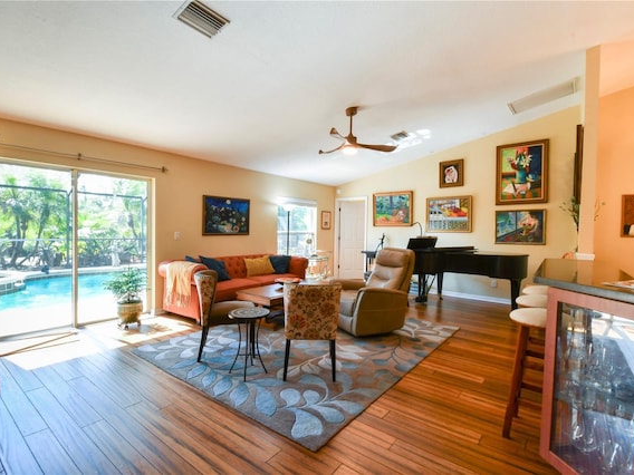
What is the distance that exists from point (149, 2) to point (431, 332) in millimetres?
4191

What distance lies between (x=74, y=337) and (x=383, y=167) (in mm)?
6204

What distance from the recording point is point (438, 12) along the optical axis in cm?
228

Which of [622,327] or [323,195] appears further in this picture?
[323,195]

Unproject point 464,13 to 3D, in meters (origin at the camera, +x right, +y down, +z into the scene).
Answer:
(1.17, -1.77, 2.33)

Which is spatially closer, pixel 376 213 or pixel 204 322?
pixel 204 322

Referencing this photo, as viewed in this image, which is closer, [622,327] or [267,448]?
[622,327]

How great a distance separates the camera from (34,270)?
3.57m

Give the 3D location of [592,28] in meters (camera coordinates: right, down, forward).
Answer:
(2.58, -1.96, 2.76)

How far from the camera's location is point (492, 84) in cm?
360

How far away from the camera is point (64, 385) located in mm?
2430

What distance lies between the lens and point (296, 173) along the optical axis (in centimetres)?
649

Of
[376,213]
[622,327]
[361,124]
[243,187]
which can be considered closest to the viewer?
[622,327]

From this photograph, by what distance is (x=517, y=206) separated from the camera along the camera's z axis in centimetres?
526

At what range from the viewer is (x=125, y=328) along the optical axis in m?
3.85

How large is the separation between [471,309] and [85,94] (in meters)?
5.86

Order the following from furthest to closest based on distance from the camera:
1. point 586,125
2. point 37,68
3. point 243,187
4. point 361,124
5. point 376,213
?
point 376,213
point 243,187
point 361,124
point 586,125
point 37,68

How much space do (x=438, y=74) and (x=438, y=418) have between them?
3.29 m

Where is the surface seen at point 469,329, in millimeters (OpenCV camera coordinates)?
(2036, 1230, 3925)

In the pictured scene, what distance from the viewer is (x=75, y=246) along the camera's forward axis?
12.5 ft

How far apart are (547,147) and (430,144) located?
1869mm

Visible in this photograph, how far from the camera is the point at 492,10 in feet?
7.63

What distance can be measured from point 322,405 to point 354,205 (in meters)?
6.07
